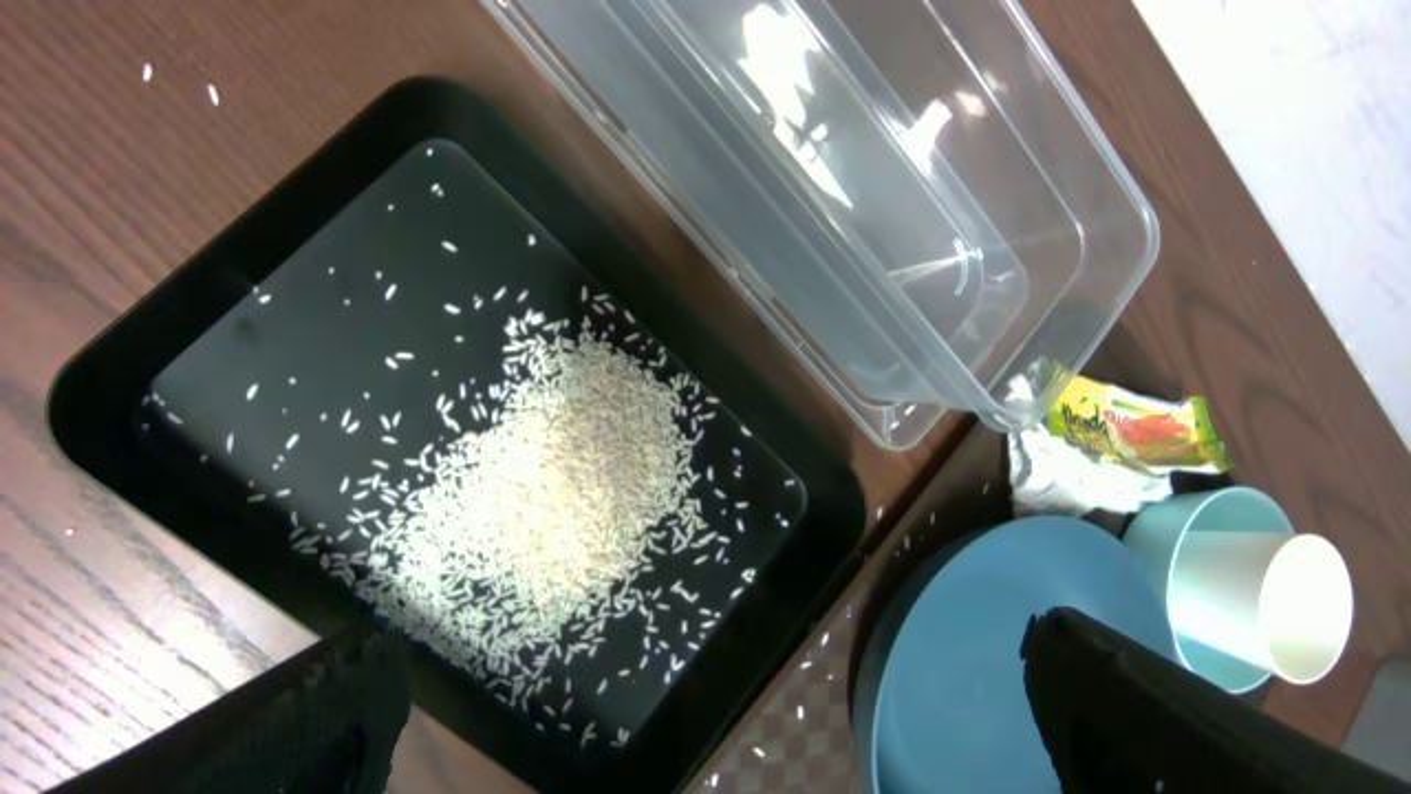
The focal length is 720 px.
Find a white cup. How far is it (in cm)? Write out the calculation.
Location: (1262, 585)
Edge pixels: (1236, 655), (1288, 536)
Apparent size = √((1288 − 1236)² + (655 − 536)²) = 130 px
True size ≈ 6.8 cm
Depth = focal length × true size ÷ apparent size = 720 × 6.8 ÷ 130 = 37.7 cm
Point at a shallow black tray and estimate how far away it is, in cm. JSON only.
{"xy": [135, 451], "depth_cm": 26.1}
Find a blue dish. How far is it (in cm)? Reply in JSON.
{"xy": [942, 717], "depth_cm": 39.1}
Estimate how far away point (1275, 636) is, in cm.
37.4
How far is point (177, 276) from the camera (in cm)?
26.4
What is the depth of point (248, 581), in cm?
26.4
